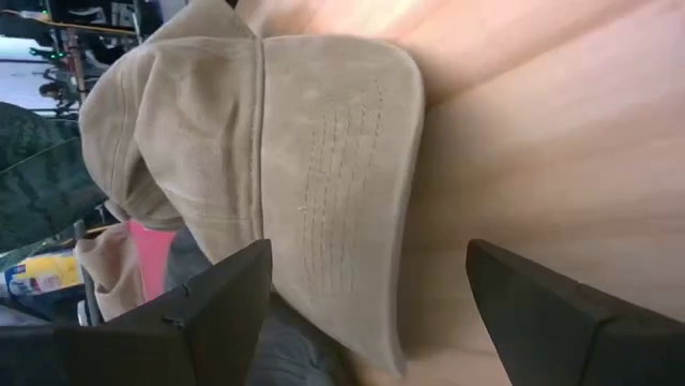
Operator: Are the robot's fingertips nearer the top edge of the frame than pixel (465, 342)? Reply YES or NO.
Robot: YES.
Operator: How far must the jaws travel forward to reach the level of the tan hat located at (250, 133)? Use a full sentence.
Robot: In the gripper's forward direction, the gap from the tips to the tan hat located at (250, 133) measures 5.5cm.
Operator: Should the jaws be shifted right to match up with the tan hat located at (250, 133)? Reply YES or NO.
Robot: NO.
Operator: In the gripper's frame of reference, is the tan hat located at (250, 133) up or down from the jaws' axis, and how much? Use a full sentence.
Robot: For the arm to point straight at the tan hat located at (250, 133), its up/down shift in the gripper's own frame is 2.8cm up.
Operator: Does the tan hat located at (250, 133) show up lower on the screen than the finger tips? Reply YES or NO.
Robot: NO.
